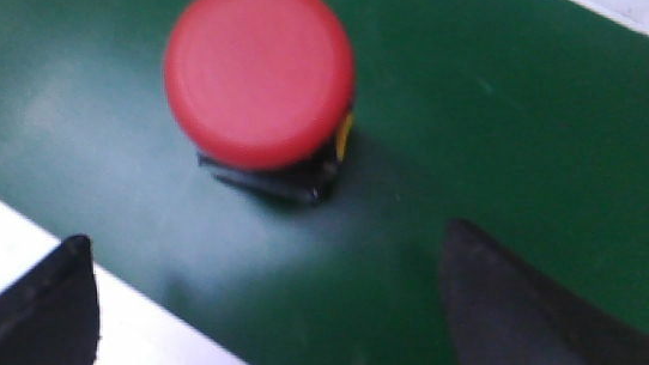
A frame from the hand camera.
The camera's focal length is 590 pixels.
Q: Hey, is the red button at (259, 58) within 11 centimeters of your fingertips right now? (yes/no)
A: Yes
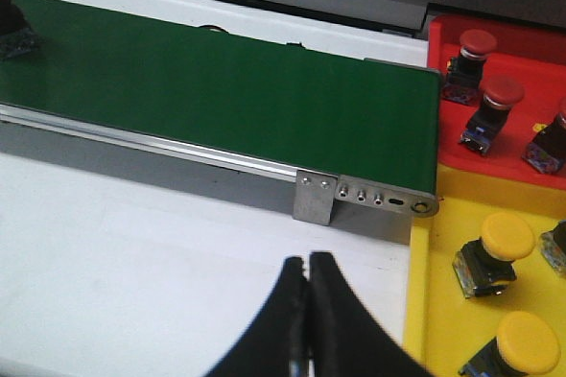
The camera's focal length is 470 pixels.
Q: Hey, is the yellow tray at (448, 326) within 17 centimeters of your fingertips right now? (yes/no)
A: No
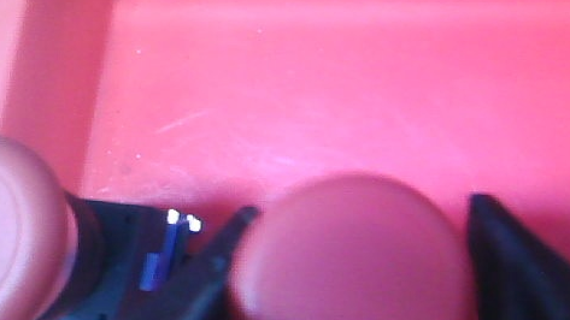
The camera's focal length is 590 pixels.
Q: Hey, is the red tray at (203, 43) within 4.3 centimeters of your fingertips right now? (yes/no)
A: No
